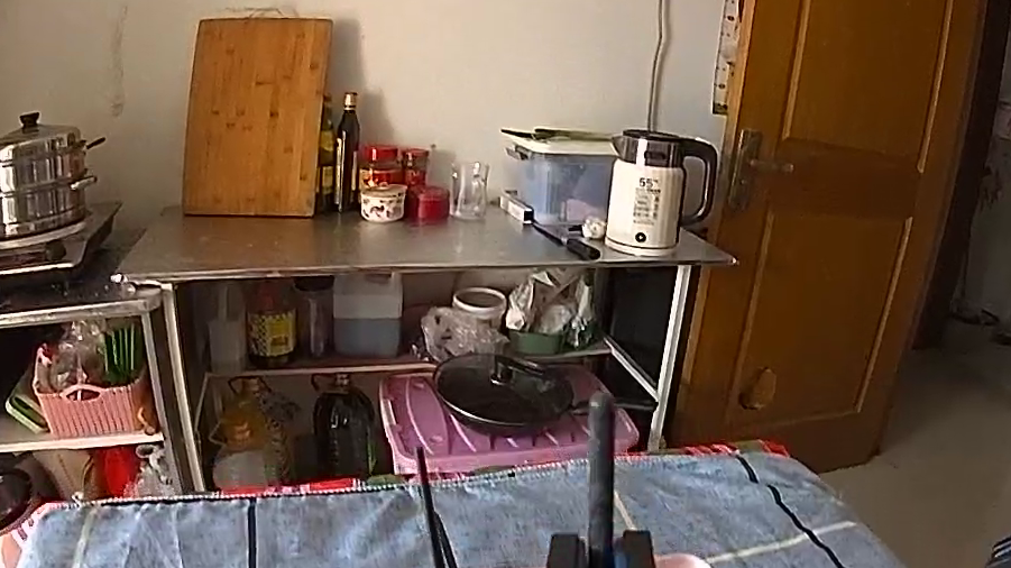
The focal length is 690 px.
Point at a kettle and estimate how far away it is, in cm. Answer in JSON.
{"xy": [645, 218], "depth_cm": 131.6}
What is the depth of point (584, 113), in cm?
162.4
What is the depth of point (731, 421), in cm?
179.3
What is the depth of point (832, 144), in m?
1.523
